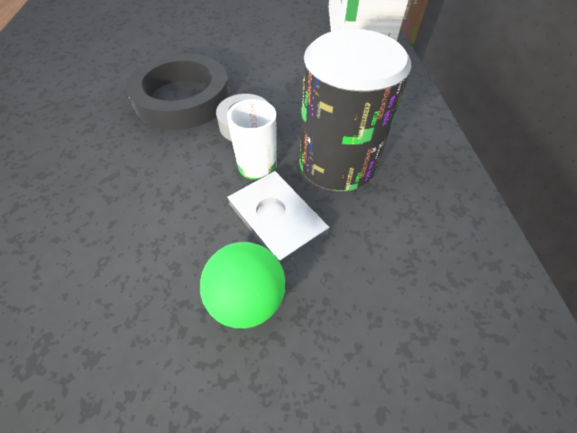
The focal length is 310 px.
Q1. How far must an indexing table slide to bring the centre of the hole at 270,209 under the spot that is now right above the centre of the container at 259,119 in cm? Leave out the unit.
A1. 6.3

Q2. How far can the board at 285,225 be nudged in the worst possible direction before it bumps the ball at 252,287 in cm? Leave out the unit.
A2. 1.0

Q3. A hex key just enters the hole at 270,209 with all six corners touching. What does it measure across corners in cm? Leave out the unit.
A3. 2.5

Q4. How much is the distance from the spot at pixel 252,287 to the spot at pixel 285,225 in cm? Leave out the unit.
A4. 8.1

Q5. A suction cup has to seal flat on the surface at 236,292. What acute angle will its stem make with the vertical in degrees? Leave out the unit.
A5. 34

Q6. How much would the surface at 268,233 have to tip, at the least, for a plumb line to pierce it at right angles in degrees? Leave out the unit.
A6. 0

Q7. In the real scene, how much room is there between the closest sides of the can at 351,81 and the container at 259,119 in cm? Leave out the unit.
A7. 2.1

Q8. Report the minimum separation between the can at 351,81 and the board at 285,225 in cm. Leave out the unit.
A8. 2.2

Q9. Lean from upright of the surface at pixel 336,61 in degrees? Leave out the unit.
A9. 90

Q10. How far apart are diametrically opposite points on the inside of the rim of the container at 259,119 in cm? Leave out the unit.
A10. 3.5

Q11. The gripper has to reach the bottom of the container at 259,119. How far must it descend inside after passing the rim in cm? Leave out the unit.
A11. 5.7

